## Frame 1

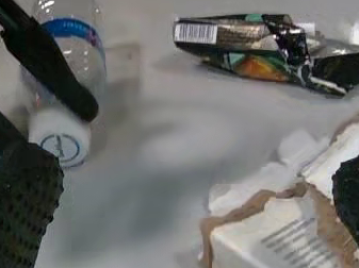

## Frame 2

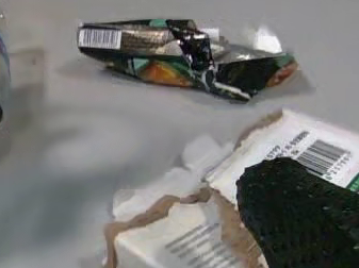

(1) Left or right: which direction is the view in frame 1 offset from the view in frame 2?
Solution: left
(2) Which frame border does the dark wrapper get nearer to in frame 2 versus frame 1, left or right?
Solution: left
